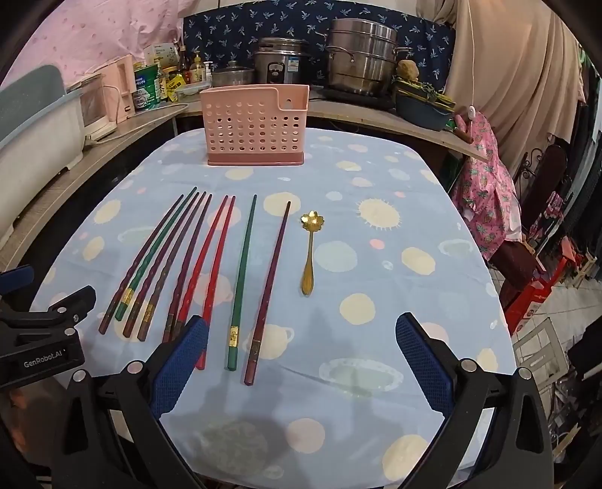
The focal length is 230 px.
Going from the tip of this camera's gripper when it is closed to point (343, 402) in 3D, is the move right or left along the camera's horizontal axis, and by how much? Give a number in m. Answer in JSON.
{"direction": "right", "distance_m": 0.031}

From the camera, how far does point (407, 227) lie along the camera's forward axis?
306 mm

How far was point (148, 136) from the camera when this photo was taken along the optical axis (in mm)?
541

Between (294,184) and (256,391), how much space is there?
0.966 ft

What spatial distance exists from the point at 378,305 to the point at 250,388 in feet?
0.47

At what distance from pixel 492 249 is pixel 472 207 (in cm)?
20.9

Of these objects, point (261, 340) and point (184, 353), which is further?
point (261, 340)

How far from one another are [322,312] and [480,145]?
1000 millimetres

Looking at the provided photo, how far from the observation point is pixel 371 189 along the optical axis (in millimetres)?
365

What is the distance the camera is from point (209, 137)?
0.36 metres

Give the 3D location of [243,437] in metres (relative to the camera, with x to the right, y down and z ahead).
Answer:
(-0.045, 0.141, 0.133)

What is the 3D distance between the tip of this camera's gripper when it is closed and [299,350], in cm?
7.6

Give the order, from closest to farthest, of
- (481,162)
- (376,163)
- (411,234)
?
(411,234)
(376,163)
(481,162)

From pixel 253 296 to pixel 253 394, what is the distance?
0.10 m

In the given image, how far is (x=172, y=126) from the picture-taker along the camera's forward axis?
616mm

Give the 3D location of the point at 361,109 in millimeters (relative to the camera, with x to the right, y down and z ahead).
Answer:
(210, -509, 697)

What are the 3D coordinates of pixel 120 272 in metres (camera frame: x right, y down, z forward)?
(-0.226, 0.025, 0.224)

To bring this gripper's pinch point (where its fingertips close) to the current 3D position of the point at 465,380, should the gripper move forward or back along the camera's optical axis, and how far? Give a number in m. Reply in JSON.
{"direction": "back", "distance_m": 0.073}

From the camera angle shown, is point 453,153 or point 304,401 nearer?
point 304,401

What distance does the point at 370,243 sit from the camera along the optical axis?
280mm

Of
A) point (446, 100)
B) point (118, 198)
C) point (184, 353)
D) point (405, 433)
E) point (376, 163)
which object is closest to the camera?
point (184, 353)

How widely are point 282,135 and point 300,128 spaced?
0.03m

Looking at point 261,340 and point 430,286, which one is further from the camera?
point 430,286

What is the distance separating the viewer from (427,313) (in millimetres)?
214

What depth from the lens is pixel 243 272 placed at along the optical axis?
239mm

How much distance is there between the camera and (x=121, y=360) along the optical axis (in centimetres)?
15.7

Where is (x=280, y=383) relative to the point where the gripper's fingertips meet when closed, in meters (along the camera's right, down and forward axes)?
(-0.019, 0.069, 0.039)
